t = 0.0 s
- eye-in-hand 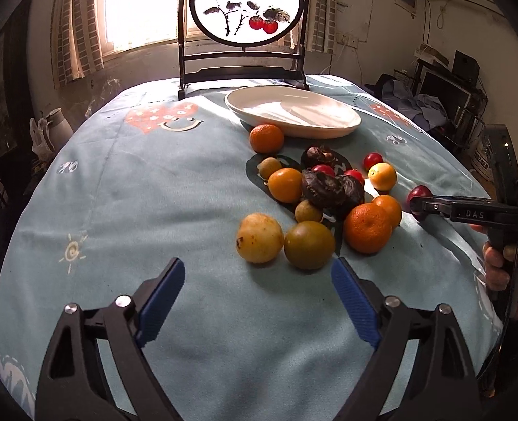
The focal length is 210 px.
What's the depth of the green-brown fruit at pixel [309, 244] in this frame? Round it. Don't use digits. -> fifteen centimetres
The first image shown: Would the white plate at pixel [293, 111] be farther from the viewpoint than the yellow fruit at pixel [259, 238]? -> yes
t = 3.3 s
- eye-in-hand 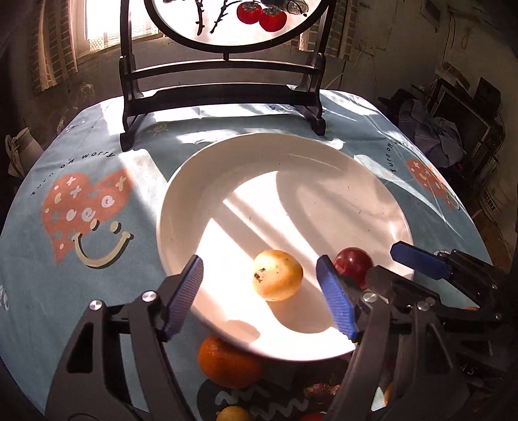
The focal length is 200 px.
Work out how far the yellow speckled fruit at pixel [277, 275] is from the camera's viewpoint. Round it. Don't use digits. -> thirteen centimetres
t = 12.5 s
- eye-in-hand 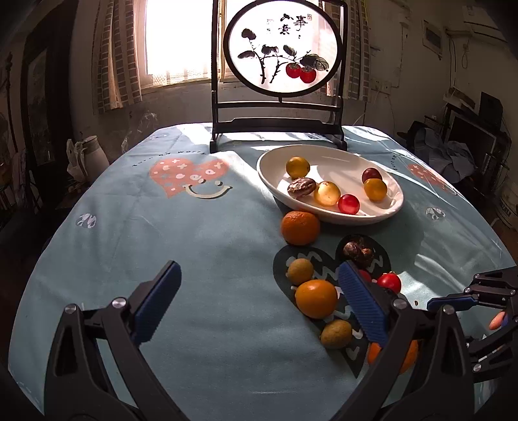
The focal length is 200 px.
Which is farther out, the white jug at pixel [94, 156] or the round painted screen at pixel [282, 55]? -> the white jug
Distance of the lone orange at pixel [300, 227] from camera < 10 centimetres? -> no
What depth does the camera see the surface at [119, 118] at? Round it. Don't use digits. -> ninety-four centimetres
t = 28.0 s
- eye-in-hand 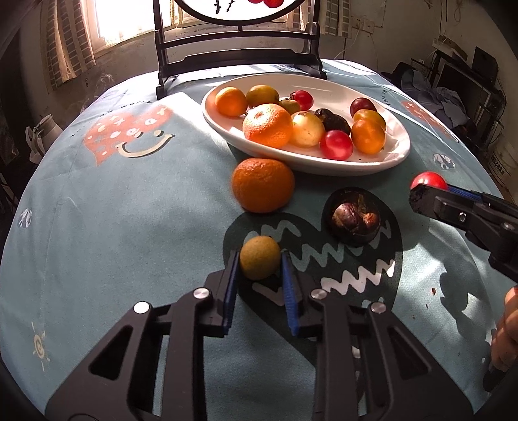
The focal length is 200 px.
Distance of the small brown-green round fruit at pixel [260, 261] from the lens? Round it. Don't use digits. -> eleven centimetres
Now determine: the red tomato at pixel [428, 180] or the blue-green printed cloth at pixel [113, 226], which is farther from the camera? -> the blue-green printed cloth
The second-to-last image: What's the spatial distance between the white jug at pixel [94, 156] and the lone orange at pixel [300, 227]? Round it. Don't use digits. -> ninety-five centimetres
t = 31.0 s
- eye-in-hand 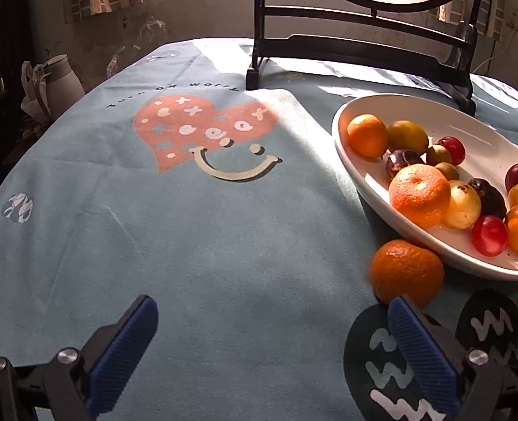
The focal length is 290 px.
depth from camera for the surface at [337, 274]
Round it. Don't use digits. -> seventeen centimetres
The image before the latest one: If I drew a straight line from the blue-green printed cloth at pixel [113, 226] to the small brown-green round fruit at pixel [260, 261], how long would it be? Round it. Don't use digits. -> thirteen centimetres
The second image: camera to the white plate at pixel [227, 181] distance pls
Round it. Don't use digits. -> twenty-two centimetres
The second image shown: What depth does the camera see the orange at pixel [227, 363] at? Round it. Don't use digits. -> nine centimetres
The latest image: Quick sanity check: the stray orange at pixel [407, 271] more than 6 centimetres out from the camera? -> yes
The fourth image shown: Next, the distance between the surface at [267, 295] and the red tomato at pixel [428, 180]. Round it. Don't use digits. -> thirteen centimetres
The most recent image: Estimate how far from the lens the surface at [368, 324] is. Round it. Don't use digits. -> fifteen centimetres
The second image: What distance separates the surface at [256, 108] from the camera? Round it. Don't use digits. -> thirty-eight centimetres
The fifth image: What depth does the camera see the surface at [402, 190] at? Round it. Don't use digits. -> seventeen centimetres
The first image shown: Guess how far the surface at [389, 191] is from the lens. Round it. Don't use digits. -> twenty-four centimetres
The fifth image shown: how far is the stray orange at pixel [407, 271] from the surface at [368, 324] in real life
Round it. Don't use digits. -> four centimetres
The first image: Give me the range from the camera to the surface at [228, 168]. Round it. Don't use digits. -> twenty-five centimetres
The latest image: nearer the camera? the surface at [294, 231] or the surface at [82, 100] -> the surface at [294, 231]
